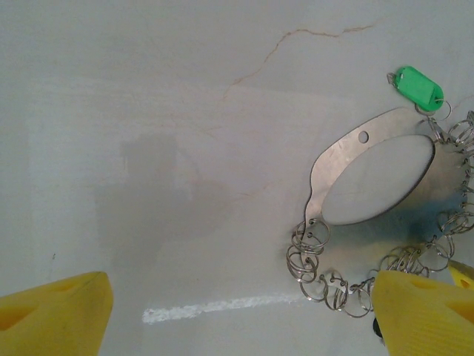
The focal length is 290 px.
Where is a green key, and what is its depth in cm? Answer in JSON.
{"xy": [412, 83], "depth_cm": 22.2}
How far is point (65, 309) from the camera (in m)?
0.072
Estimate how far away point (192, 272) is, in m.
0.189
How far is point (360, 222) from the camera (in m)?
0.223
